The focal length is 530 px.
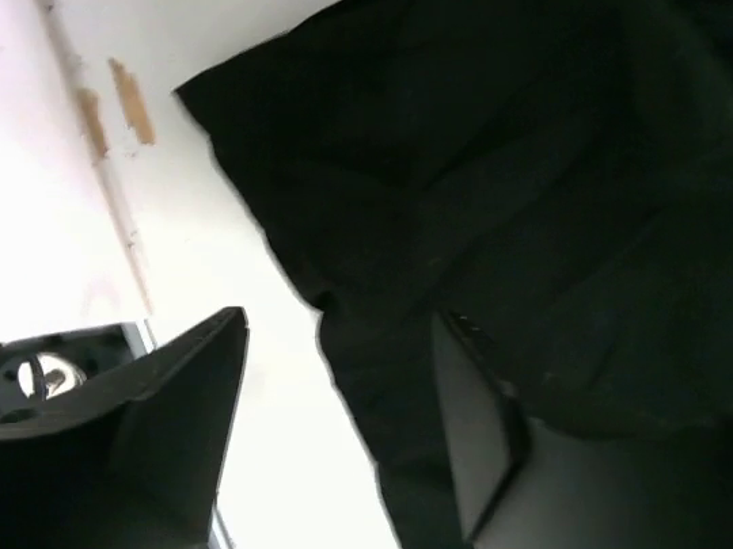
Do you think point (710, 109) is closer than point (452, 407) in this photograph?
No

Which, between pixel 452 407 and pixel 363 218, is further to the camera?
pixel 363 218

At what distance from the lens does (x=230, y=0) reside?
0.184m

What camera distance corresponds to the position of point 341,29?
0.184 m

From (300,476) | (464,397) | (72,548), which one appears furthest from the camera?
(300,476)

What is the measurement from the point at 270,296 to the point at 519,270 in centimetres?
10.4

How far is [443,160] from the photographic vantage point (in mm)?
199

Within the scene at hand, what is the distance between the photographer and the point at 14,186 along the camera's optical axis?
8.31 inches

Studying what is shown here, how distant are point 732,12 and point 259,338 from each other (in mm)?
217

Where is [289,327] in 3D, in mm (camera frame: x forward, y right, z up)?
(231, -34, -23)

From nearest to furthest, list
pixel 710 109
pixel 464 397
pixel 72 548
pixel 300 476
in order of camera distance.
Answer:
pixel 72 548 → pixel 464 397 → pixel 710 109 → pixel 300 476

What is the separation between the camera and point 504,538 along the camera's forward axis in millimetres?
83

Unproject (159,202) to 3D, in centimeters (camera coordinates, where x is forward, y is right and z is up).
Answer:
(21.2, -8.5, 3.0)

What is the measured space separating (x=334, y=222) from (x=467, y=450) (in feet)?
0.405

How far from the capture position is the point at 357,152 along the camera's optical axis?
20.2 cm

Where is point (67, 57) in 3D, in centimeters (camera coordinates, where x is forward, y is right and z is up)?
(19.1, -11.3, 8.2)

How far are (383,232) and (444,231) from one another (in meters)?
0.024

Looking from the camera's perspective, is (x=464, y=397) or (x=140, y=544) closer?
(x=140, y=544)

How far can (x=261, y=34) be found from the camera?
0.613 feet

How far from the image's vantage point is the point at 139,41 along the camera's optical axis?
0.631 ft

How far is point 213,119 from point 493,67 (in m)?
0.106

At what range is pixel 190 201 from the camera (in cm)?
21.2

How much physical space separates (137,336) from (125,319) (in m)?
0.010
